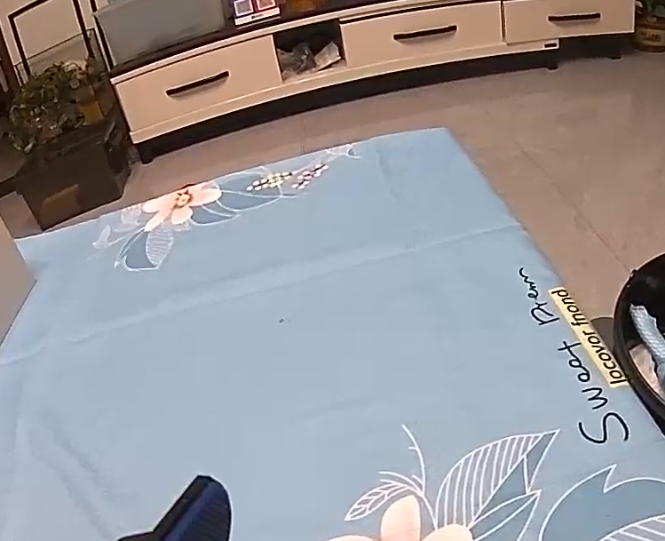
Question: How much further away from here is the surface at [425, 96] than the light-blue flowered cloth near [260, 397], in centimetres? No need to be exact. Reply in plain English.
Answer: Something like 154 centimeters.

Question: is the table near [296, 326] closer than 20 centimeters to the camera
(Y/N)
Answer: N.

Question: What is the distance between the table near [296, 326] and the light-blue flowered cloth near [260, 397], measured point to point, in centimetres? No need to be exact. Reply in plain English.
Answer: About 7 centimeters, straight-line.

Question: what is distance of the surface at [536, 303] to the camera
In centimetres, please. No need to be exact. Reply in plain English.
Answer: 41 centimeters or so.

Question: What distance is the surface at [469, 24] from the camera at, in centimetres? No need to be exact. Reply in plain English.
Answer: It's roughly 187 centimeters from the lens.

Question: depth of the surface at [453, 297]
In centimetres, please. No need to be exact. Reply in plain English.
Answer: I'd estimate 43 centimeters.

